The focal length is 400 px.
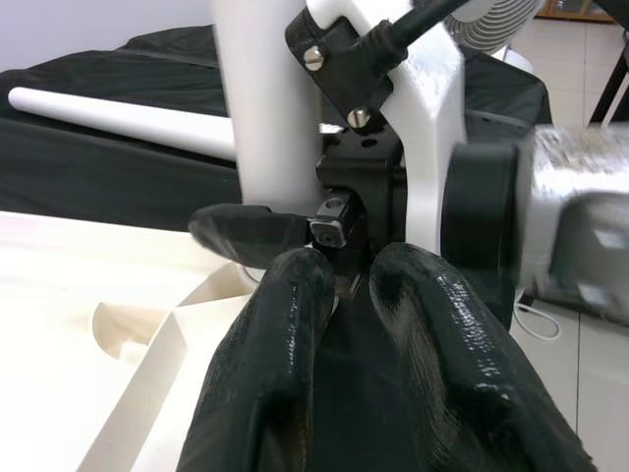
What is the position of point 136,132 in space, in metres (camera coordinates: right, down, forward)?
(-0.147, -0.084, 0.316)

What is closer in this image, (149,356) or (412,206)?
(412,206)

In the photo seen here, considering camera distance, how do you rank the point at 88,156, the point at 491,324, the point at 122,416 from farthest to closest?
1. the point at 88,156
2. the point at 122,416
3. the point at 491,324

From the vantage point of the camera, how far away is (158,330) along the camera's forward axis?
0.573 feet

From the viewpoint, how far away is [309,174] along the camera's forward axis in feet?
0.47

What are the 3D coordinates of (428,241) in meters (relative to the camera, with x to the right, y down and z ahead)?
(0.032, 0.001, 0.116)

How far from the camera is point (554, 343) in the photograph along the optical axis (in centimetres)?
87.5

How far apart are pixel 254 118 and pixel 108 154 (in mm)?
242

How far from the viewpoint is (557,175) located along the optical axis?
0.10 m

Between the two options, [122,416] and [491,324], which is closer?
[491,324]

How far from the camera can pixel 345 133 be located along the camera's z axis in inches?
5.58

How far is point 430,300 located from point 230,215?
0.328ft

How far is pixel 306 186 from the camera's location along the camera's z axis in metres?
0.14

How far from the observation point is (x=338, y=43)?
0.321 feet

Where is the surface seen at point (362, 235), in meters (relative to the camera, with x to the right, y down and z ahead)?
(0.015, -0.001, 0.136)

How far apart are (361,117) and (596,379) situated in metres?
0.97

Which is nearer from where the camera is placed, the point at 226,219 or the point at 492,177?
the point at 492,177

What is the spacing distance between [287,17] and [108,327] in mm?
168

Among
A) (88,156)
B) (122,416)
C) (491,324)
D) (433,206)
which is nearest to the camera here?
(491,324)

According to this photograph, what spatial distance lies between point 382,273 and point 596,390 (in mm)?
955

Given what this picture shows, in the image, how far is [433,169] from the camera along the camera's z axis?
0.11 m

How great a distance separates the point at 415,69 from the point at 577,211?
5.4 centimetres

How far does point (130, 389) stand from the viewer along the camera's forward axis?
15.8cm
